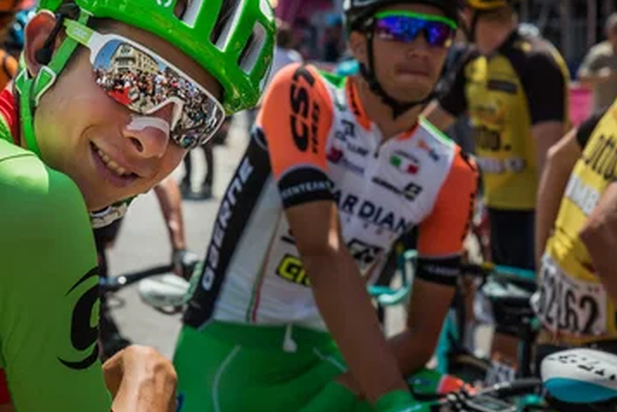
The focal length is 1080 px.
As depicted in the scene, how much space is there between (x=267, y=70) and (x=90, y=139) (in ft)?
1.23

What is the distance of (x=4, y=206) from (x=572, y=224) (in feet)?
9.04

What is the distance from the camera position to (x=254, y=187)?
3507 mm

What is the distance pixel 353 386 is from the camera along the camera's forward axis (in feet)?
10.8

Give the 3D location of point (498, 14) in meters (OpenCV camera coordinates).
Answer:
(1.19, -1.20, 6.83)

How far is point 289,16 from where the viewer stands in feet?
97.2

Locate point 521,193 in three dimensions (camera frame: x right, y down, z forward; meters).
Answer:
(1.35, -0.08, 6.88)

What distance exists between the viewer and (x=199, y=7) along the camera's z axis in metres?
1.91

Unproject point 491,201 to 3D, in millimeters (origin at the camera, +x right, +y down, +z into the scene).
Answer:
(1191, -28, 7045)

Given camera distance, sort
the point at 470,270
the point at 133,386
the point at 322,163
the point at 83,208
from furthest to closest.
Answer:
the point at 470,270 → the point at 322,163 → the point at 133,386 → the point at 83,208

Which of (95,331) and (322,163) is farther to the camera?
(322,163)

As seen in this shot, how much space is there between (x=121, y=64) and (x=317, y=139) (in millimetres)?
1536

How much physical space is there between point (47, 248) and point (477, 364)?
3510 millimetres

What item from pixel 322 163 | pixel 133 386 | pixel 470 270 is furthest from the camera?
pixel 470 270

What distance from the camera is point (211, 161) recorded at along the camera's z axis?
1503 centimetres

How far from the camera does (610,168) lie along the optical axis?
3708mm

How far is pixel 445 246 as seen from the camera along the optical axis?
3597 millimetres

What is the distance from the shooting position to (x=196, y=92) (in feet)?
6.28

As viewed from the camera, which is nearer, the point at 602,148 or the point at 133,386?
the point at 133,386

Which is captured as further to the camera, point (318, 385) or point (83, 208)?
point (318, 385)

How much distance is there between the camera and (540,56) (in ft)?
22.2

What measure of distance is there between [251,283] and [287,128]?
0.54 meters

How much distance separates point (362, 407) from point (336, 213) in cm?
60
